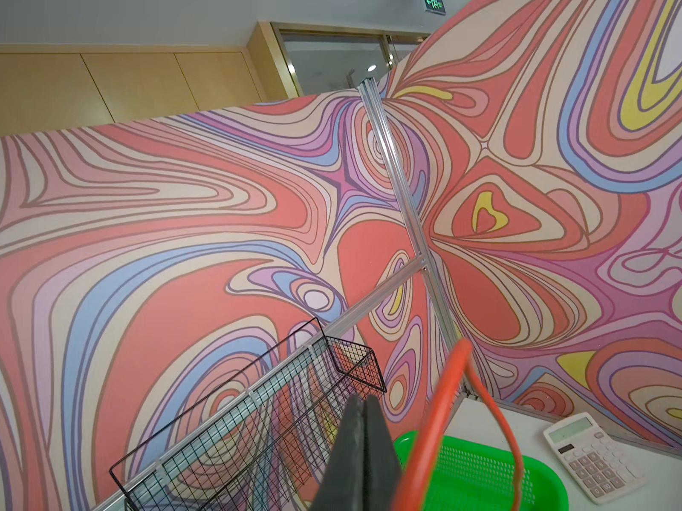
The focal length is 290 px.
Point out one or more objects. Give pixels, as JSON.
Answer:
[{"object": "red cable", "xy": [449, 398]}]

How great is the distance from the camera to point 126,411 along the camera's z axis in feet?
1.537

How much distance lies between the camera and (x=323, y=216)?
0.705m

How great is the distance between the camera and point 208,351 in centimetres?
54.2

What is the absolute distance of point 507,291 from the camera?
28.48 inches

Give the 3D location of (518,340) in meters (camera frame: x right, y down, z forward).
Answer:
(0.491, 0.217, 0.755)

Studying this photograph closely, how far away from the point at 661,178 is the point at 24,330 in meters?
0.987

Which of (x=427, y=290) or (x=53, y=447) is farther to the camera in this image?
(x=427, y=290)

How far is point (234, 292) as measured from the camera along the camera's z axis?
22.73 inches

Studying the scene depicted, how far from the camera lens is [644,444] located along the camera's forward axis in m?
0.591

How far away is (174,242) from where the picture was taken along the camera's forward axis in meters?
0.528

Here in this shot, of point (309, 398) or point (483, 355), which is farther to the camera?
point (483, 355)

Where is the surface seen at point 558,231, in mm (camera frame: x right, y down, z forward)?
(471, -49, 583)

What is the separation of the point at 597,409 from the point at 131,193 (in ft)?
3.608

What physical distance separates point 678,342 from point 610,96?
45.5 cm

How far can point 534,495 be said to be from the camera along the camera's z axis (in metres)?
0.557

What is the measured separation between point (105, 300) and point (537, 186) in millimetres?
813

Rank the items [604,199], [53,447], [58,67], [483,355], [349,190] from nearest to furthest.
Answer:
[53,447], [604,199], [349,190], [483,355], [58,67]
